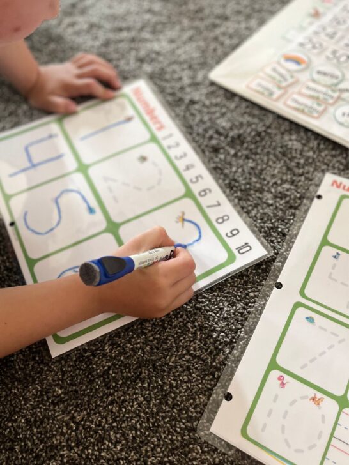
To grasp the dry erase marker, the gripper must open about 0.7 in.
